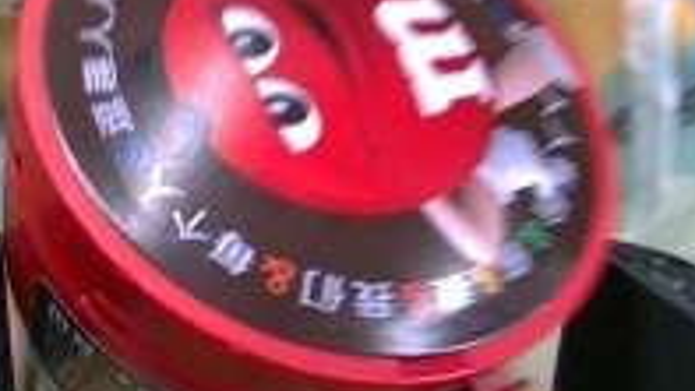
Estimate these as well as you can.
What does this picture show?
It shows a close-up of a tilted round red container whose dark brown lid has a red M&M's character and Chinese writing on it.
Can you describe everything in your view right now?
A round red container with a dark brown lid fills most of the view, tilted at an angle. The lid shows a red cartoon candy character with large eyes and a white 'm', surrounded by Chinese characters and colourful ampersands. A black object is at the lower right, and the background is blurry with pale and greenish tones.
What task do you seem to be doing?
Possibly handling a round red container, though it's unclear
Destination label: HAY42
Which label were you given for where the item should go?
HAY42
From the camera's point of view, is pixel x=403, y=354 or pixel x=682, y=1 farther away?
Pixel x=682, y=1
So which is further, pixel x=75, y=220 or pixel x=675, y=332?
Pixel x=675, y=332
